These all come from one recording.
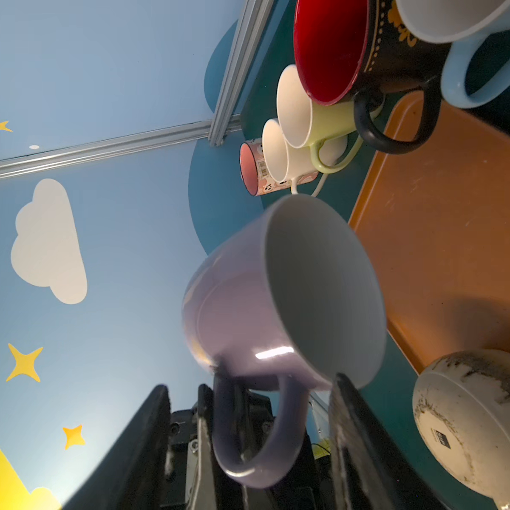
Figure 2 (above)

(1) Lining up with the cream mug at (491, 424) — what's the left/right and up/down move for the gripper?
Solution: Move 191mm right and 128mm down.
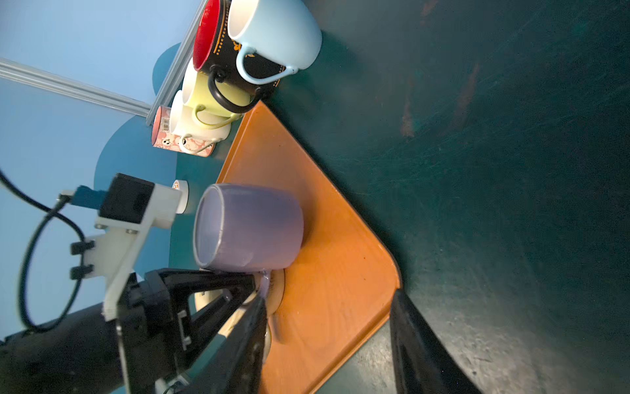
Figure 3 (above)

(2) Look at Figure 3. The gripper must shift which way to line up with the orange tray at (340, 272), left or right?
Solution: My answer: right.
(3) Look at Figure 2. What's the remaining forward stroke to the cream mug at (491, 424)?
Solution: The cream mug at (491, 424): 66mm.
